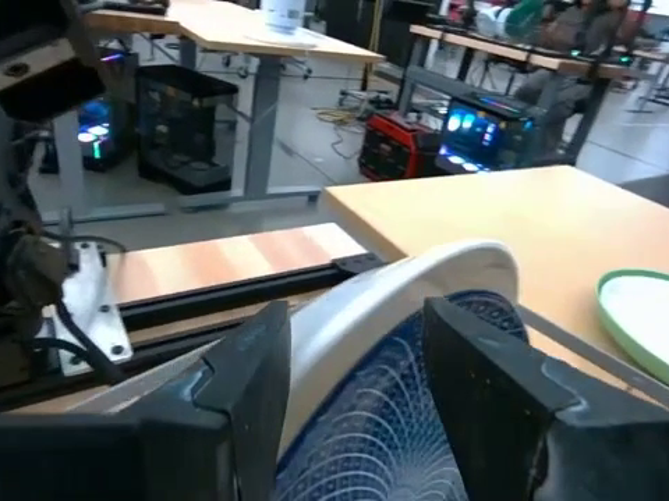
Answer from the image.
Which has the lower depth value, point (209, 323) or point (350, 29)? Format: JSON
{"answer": "point (209, 323)"}

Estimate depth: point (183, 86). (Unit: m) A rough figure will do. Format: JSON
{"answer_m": 1.9}

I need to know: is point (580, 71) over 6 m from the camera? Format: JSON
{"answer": false}

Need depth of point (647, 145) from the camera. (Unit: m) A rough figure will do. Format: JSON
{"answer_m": 4.1}

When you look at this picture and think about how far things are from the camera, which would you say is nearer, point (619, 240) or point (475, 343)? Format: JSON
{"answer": "point (475, 343)"}

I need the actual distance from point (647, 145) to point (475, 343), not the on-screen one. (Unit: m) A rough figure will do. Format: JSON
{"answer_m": 5.0}

